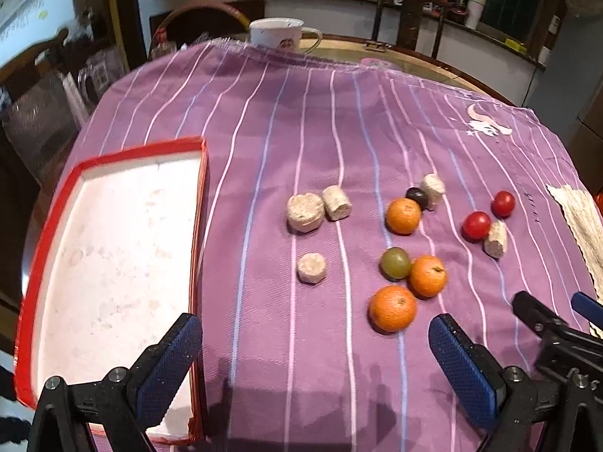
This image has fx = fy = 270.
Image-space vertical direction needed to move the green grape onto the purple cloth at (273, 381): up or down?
Down.
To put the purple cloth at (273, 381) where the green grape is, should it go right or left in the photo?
Right.
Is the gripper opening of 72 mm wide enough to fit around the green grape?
Yes.
